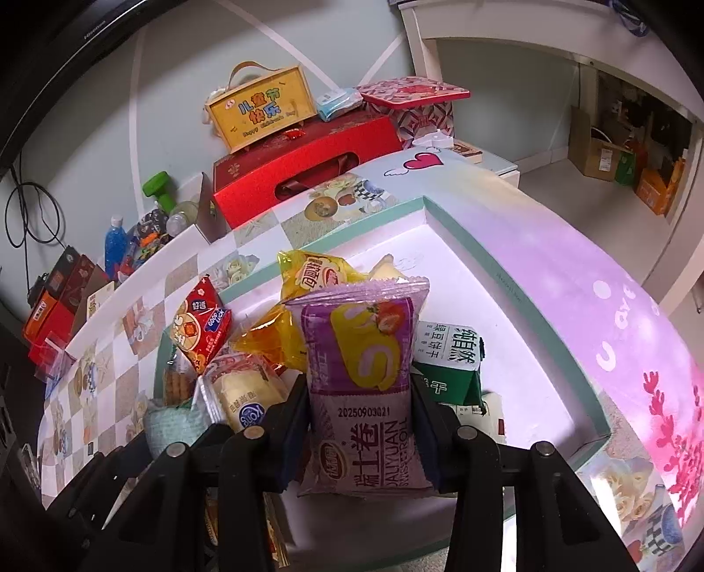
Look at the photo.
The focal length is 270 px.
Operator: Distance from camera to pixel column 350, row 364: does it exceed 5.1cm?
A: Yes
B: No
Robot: A: Yes
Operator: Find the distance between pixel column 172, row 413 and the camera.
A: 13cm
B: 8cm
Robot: A: 13cm
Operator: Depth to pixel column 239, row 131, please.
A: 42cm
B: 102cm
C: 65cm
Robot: A: 42cm
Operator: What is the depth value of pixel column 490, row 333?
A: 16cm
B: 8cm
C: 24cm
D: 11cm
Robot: A: 16cm
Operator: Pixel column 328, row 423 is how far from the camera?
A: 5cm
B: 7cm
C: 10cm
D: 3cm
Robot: C: 10cm
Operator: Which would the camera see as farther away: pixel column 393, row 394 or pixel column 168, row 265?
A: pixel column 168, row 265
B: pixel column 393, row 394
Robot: A: pixel column 168, row 265
